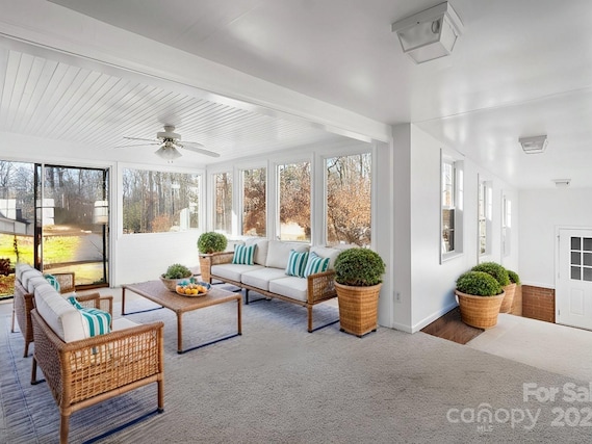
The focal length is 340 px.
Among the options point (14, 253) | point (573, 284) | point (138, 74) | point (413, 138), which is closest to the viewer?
point (138, 74)

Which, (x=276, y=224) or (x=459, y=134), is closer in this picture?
(x=459, y=134)

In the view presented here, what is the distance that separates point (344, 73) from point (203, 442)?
2584 mm

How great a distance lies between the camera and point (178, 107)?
11.3 ft

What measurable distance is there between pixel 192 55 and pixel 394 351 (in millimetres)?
3068

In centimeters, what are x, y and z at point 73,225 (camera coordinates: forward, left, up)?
(580, 379, -5)

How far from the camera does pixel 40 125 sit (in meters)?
4.38

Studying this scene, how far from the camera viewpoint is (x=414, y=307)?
385cm

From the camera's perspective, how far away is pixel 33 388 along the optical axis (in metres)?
2.63

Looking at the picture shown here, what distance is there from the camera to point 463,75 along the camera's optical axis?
236 cm

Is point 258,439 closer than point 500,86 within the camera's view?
Yes

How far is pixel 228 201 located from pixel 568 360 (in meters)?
5.93

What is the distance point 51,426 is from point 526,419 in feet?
10.2

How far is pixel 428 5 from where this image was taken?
5.20 ft

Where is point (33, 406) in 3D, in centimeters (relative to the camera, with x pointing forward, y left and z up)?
(240, 185, -130)

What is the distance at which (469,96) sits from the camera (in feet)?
8.99

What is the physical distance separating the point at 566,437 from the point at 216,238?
553cm

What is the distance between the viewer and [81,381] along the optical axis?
79.2 inches

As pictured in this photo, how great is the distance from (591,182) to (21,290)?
8281 mm

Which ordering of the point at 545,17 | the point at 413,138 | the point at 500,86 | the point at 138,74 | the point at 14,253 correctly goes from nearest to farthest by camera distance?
the point at 545,17
the point at 138,74
the point at 500,86
the point at 413,138
the point at 14,253

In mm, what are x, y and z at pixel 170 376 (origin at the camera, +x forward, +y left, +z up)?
(2810, 1041, -1283)

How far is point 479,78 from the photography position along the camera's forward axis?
240 centimetres

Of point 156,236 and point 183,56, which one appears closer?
point 183,56
